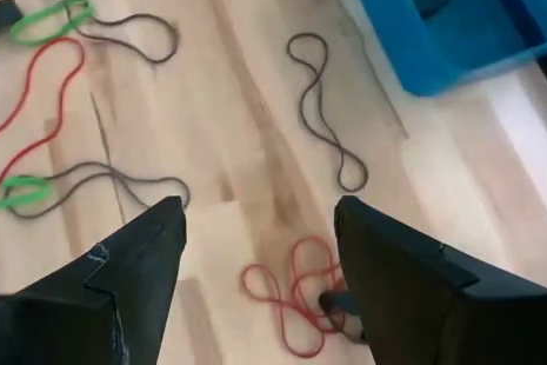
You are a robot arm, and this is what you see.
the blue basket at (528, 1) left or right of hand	right
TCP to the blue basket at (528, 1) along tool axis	230 millimeters
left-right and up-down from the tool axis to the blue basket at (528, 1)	228 millimeters to the right and 60 millimeters up
